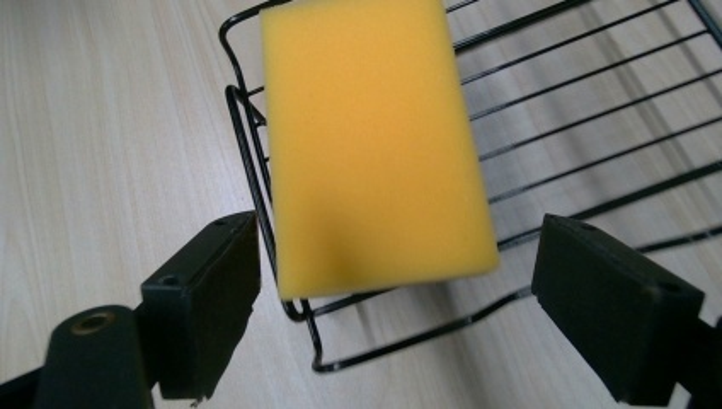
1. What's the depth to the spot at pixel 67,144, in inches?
9 inches
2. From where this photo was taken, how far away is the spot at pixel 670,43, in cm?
18 centimeters
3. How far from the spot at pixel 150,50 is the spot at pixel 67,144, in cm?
8 centimeters
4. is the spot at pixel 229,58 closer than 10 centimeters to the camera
No
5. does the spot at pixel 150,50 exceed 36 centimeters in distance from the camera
No
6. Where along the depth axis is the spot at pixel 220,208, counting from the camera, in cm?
20 centimeters
